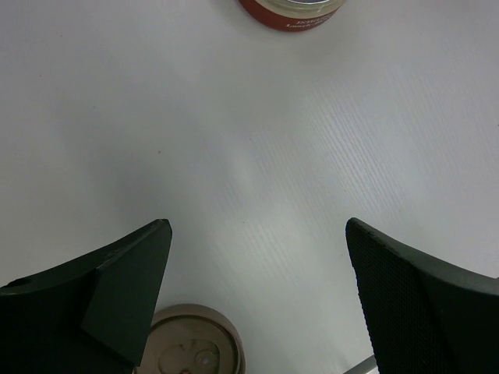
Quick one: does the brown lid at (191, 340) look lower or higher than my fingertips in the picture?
Lower
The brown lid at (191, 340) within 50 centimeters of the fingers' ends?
Yep
